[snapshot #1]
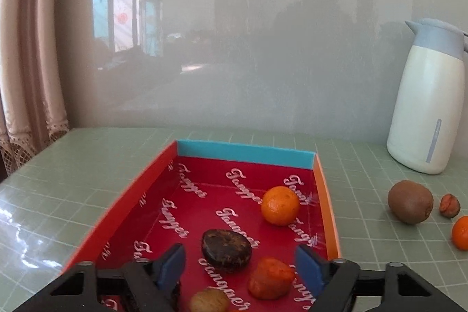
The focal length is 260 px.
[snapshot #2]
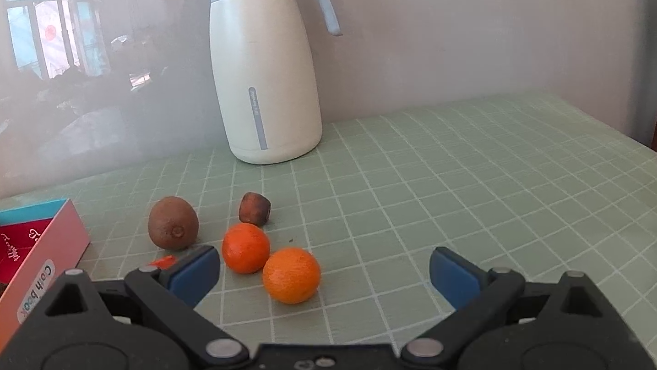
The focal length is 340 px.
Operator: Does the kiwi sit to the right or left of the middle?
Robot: Left
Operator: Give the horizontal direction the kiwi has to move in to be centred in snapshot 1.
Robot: Left
